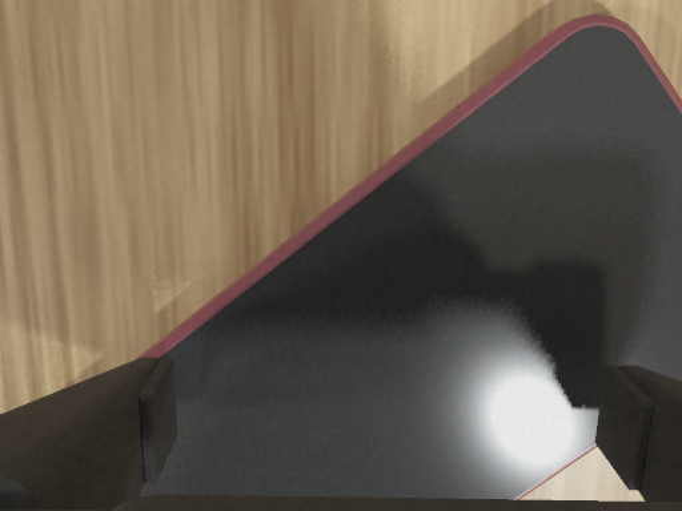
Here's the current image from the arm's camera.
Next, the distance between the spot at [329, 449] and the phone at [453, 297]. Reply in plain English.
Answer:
The straight-line distance between the spot at [329, 449] and the phone at [453, 297] is 3.8 centimeters.
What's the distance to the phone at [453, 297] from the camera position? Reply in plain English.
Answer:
The camera is separated from the phone at [453, 297] by 12.0 centimeters.
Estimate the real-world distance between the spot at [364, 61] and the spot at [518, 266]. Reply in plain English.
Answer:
The 3D distance between the spot at [364, 61] and the spot at [518, 266] comes to 4.7 centimeters.
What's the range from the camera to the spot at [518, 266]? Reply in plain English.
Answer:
As far as I can tell, the spot at [518, 266] is 11.9 centimeters from the camera.
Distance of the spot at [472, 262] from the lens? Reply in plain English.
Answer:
The spot at [472, 262] lies at roughly 11.9 centimeters from the camera.
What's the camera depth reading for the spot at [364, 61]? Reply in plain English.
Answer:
From where the picture was taken, the spot at [364, 61] is about 11.9 centimeters away.
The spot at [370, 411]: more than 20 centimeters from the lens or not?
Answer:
no
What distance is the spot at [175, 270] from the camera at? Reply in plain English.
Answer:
The camera is separated from the spot at [175, 270] by 12.7 centimeters.
